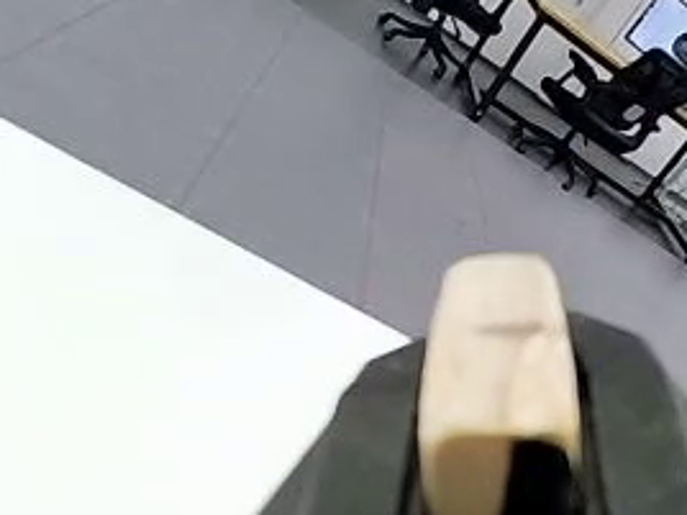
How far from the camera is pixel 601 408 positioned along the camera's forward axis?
0.07 metres

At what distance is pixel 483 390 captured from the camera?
0.213 ft

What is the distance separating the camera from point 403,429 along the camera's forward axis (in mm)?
67

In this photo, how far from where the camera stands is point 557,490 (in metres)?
0.06

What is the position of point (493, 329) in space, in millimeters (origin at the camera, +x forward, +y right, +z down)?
(72, 14, 7)

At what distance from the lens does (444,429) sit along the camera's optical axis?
6.1 cm

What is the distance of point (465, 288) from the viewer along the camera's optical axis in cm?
8.0

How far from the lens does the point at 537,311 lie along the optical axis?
7.4cm

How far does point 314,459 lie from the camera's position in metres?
0.07

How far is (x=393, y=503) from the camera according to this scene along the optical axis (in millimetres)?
60
